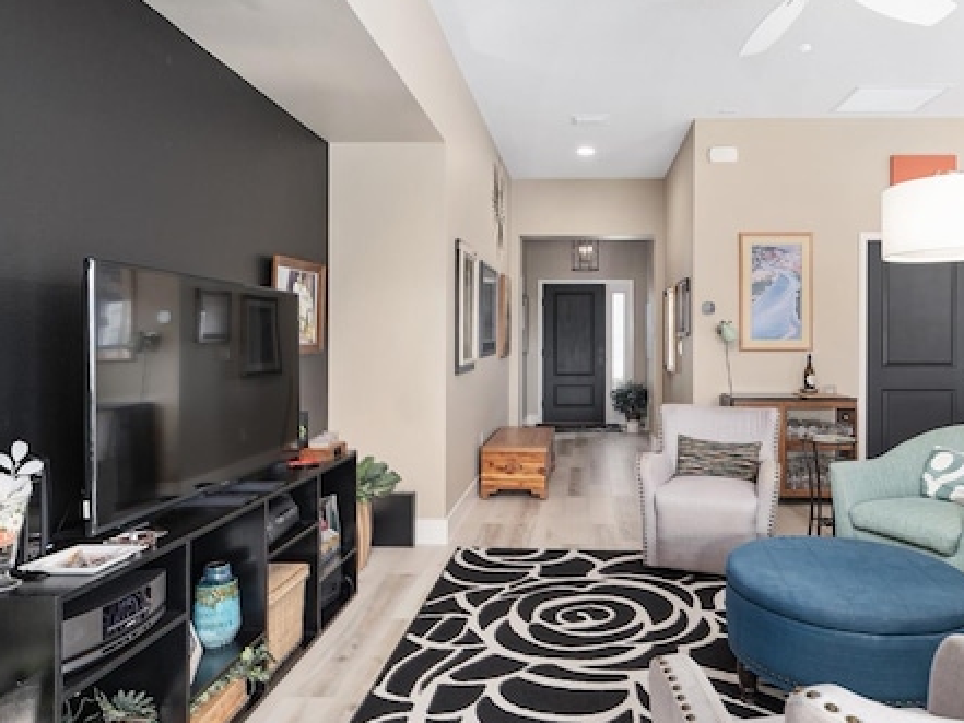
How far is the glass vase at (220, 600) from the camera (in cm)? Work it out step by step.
Edge pixels: (217, 560), (217, 650)
Real size ≈ 29.2 cm
Size in pixels = 650 − 560 = 90 px
Focal length ≈ 660 px
Depth = focal length × real size ÷ size in pixels = 660 × 29.2 ÷ 90 = 214.1 cm
